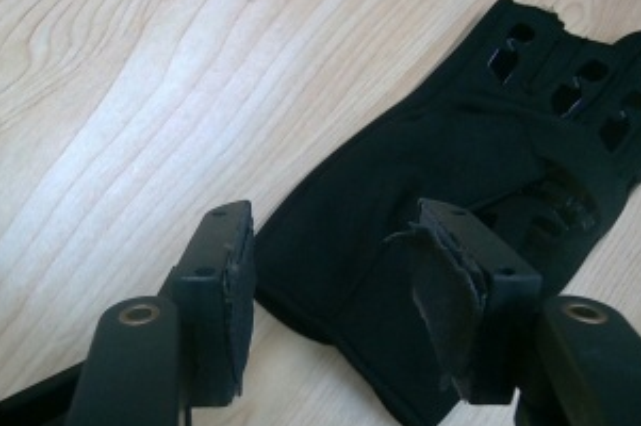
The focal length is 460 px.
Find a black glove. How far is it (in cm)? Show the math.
Location: (527, 135)
Opposite edges: (395, 109), (574, 269)
Size in pixels = √((574 - 395)² + (269 - 109)²) = 240 px
Real size ≈ 9.4 cm
Depth = focal length × real size / size in pixels = 460 × 9.4 / 240 = 18.0 cm
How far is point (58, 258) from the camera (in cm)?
16.3
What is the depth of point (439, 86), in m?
0.193
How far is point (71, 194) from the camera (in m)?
0.170
